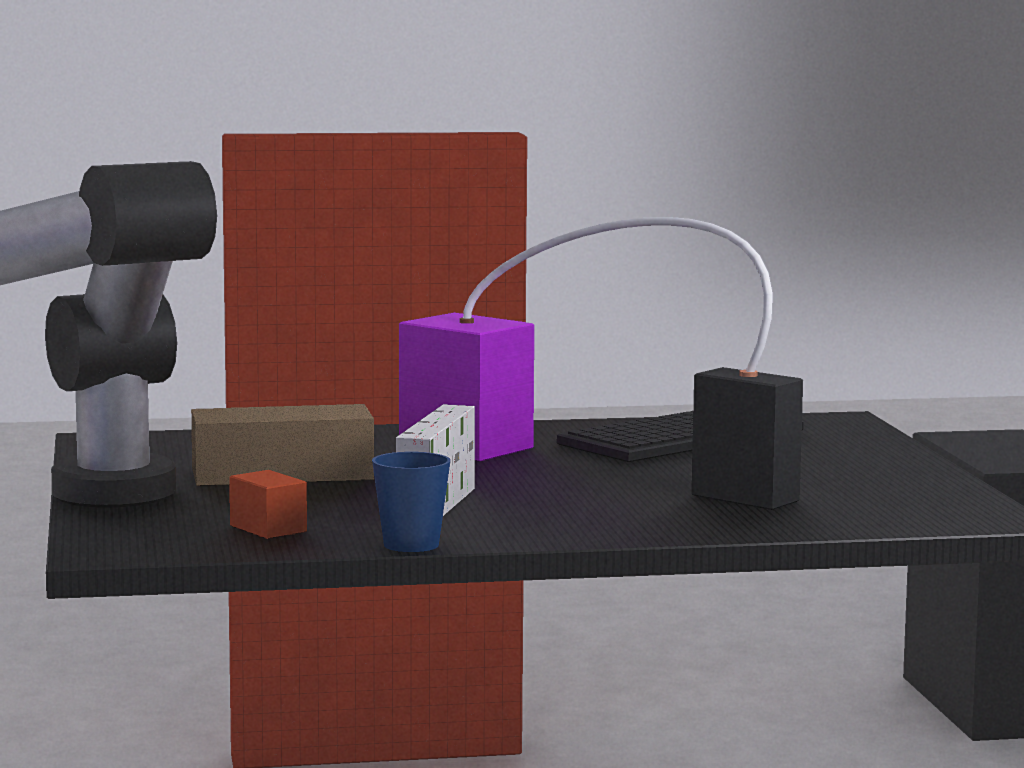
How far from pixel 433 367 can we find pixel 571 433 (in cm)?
19.7

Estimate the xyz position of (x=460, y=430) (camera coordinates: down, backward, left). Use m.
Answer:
(0.051, -2.603, 0.056)

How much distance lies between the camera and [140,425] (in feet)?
8.550

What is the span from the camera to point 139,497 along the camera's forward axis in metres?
2.584

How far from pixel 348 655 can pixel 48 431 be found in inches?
118.42

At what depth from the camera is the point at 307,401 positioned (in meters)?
4.002

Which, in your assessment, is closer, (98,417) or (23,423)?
(98,417)

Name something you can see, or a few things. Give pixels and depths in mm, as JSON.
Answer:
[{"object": "box", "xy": [283, 442], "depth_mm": 2692}, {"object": "block", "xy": [268, 504], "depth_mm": 2441}]

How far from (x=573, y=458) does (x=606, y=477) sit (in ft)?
0.351

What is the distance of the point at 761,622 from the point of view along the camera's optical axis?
5.011 metres

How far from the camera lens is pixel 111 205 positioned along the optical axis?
7.963ft

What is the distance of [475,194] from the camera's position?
13.081ft

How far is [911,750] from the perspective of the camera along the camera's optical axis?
422.4cm

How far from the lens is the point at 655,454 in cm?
284.7

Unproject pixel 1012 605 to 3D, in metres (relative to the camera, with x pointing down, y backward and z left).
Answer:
(0.395, -4.236, -0.892)

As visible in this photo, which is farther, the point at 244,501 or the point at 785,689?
the point at 785,689

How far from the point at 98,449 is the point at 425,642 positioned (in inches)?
62.85

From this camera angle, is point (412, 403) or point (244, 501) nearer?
point (244, 501)
